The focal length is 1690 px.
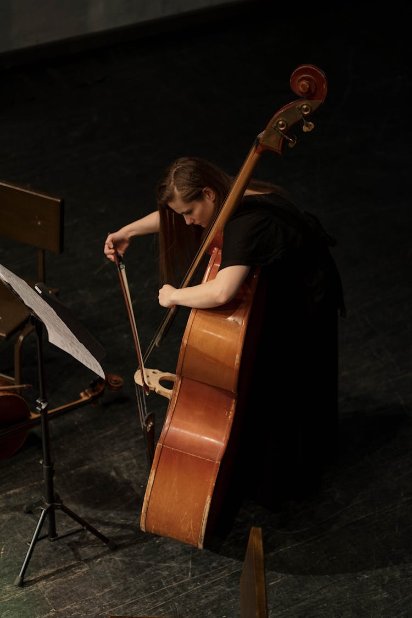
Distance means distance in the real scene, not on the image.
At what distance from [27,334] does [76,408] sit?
1.27 ft

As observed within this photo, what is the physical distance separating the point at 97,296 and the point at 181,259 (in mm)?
2391

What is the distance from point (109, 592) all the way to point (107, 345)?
7.03 ft

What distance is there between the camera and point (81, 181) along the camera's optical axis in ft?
31.5

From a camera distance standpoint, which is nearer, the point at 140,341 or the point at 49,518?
the point at 49,518

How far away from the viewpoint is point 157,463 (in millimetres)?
5605

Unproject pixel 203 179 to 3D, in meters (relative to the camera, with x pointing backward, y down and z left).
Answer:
(-5.21, -0.40, 0.01)

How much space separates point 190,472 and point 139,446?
1.18m

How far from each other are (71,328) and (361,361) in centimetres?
328

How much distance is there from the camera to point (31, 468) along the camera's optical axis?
6520 mm

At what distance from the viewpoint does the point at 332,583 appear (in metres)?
5.76

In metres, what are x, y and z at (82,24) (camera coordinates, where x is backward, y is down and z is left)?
(-11.70, -1.97, 0.86)

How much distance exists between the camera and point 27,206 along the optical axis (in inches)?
265

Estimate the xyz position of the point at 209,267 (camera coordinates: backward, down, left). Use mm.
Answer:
(-5375, -133, -10)

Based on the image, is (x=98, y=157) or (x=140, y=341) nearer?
(x=140, y=341)

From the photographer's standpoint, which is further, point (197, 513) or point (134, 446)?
point (134, 446)

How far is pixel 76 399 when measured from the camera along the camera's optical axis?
7.10 metres

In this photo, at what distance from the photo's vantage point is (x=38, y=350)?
197 inches

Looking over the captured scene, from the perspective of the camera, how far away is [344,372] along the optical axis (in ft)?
24.5

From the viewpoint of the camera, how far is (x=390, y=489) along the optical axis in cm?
644

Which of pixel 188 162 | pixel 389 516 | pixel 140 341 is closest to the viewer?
pixel 188 162

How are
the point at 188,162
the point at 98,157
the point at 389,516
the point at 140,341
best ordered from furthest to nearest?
the point at 98,157
the point at 140,341
the point at 389,516
the point at 188,162

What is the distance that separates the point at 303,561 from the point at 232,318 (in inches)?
44.8
